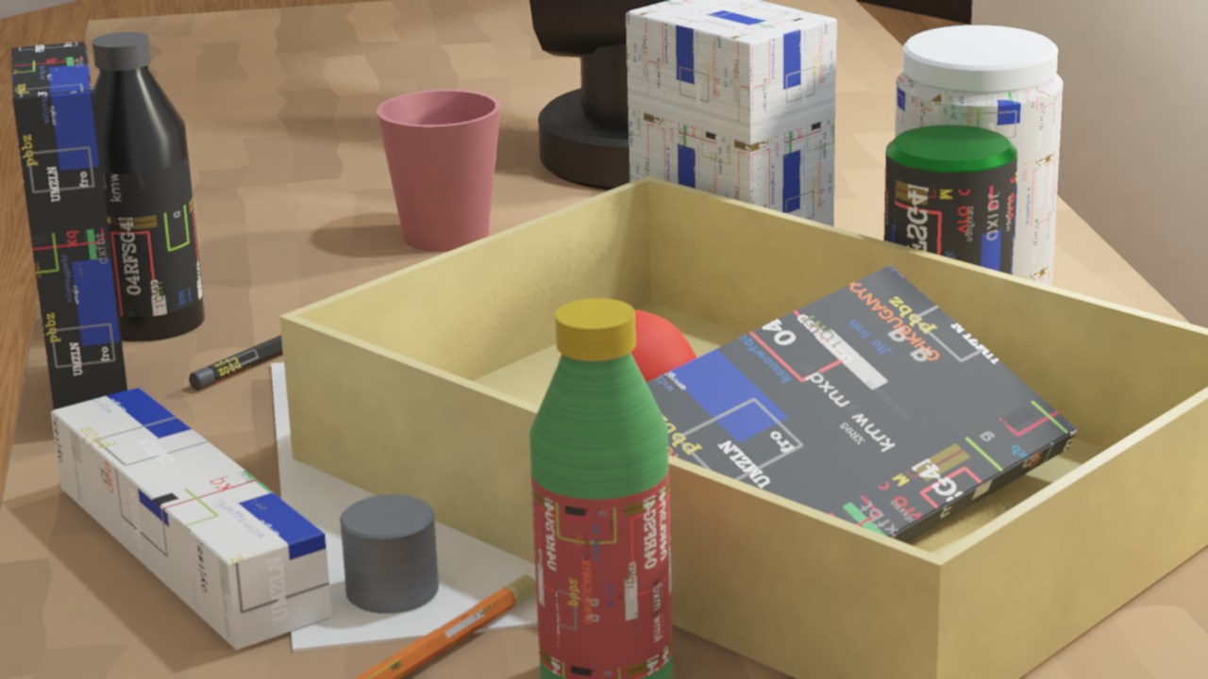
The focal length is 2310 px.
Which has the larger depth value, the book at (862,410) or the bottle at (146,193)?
bottle
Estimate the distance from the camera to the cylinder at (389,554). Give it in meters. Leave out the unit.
0.968
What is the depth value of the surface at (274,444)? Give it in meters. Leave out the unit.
1.142
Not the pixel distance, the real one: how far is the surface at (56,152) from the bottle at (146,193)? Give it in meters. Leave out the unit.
0.138
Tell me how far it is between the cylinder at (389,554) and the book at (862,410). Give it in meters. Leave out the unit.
0.226
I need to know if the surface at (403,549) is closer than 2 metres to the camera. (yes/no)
Yes
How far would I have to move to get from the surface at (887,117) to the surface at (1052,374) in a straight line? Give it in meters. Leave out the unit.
0.522
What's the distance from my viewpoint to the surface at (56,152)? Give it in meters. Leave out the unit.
1.099
